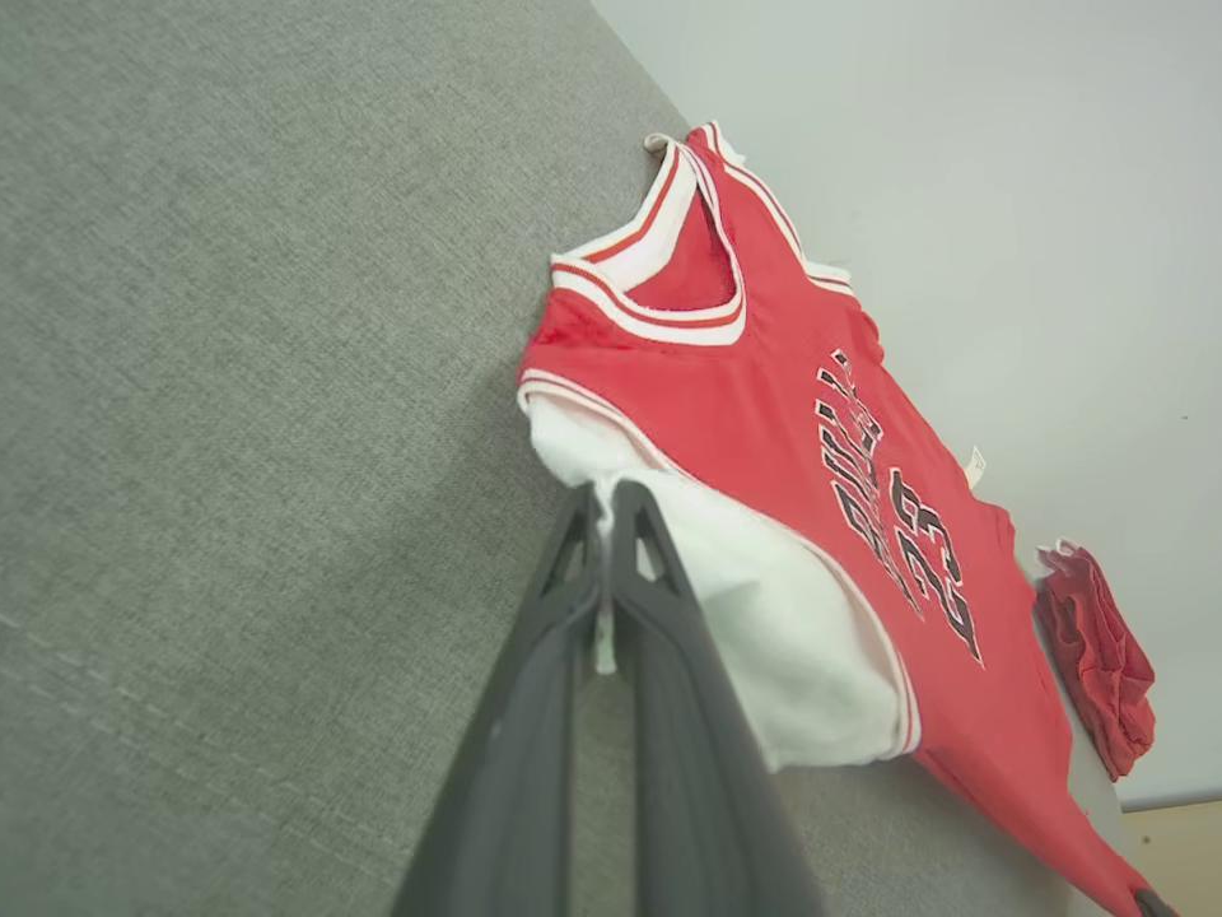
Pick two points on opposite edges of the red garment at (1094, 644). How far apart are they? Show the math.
True span ≈ 17.6 cm
Edges: (1051, 549), (1143, 753)
Apparent span = sqrt((1143 - 1051)^2 + (753 - 549)^2) = 224 px
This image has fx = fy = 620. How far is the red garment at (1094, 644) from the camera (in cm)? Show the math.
Depth = focal length * true span / apparent span = 620 * 17.6 / 224 = 48.7 cm
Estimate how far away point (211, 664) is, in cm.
12.3
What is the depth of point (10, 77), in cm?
12.5
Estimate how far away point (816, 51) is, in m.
0.537
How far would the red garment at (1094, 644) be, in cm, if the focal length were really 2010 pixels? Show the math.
Depth = focal length * true span / apparent span = 2010 * 17.6 / 224 = 157.9 cm
